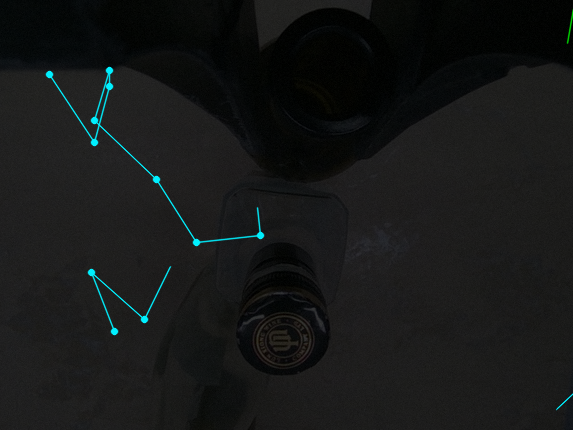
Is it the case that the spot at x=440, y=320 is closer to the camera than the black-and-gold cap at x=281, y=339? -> Nope
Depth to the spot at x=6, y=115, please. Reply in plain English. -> The distance from the camera to the spot at x=6, y=115 is 36.7 centimeters.
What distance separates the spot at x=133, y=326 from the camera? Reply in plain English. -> Relative to the camera, the spot at x=133, y=326 sits at a depth of 41.2 centimeters.
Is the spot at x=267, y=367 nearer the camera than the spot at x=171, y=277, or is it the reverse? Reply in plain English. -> Comparing the spot at x=267, y=367 and the spot at x=171, y=277, the smaller distance from the camera belongs to the spot at x=267, y=367.
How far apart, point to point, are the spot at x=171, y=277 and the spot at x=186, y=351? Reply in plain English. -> In the real scene, the spot at x=171, y=277 and the spot at x=186, y=351 are separated by 17.2 centimeters, point to point.
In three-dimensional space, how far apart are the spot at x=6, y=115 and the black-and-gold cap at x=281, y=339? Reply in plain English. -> The estimated distance from the black-and-gold cap at x=281, y=339 to the spot at x=6, y=115 is 39.0 centimeters.
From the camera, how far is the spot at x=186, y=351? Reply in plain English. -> The photo places the spot at x=186, y=351 at a depth of 24.1 centimeters.
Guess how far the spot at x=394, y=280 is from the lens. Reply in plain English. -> The distance from the camera to the spot at x=394, y=280 is 40.8 centimeters.
